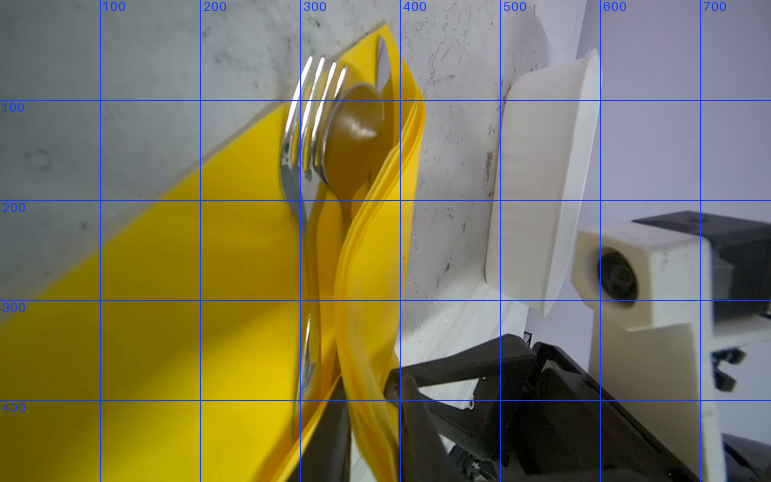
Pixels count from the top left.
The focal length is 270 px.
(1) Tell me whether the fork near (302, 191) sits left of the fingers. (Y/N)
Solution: Y
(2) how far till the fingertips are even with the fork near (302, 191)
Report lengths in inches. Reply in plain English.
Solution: 2.0 inches along the approach axis.
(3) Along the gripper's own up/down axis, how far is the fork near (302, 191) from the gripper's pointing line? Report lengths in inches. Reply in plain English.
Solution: That's 2.1 inches up, gripper frame.
